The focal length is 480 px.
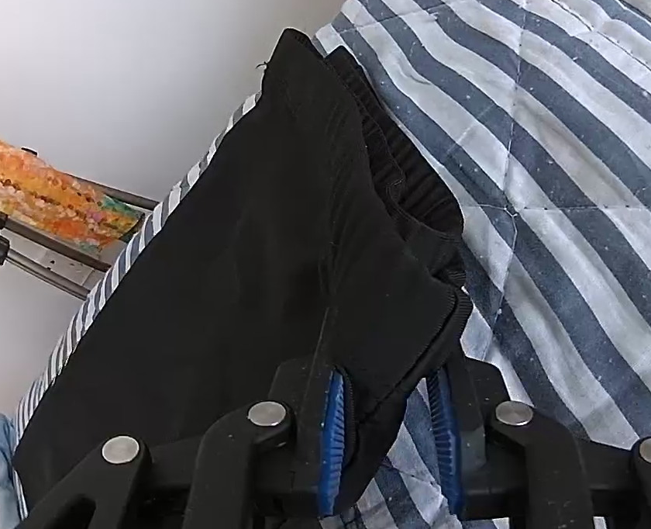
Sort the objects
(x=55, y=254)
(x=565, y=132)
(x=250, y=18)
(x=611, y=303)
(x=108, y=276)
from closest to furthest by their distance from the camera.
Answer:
(x=611, y=303) → (x=565, y=132) → (x=108, y=276) → (x=250, y=18) → (x=55, y=254)

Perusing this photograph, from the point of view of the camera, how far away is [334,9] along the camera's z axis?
1.657 feet

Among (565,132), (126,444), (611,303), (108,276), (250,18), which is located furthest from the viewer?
(250,18)

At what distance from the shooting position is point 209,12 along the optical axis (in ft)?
1.519

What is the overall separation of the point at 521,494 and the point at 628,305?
8.2 cm

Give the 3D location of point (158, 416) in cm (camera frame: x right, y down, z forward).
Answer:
(-8.3, 7.6, 21.9)

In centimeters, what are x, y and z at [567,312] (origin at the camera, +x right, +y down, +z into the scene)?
(7.2, 1.6, 13.0)

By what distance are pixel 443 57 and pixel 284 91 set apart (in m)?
0.072

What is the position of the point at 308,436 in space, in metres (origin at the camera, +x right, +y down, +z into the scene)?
(-0.003, 0.030, 0.081)

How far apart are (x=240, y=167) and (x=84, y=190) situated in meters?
0.328

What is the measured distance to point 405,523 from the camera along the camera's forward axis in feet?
0.471

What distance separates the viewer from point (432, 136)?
7.04 inches

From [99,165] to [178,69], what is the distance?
16.5cm

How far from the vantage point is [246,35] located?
499 mm

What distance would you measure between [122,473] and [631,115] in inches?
6.62

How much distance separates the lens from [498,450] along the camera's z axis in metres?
0.074

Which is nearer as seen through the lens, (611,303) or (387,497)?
(611,303)

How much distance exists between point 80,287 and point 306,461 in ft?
1.529

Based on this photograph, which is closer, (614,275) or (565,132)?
(614,275)

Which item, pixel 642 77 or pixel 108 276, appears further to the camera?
pixel 108 276

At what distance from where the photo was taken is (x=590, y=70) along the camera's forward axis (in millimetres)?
141

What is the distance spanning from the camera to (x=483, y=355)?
0.477 feet

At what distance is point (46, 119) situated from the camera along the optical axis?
0.486 m
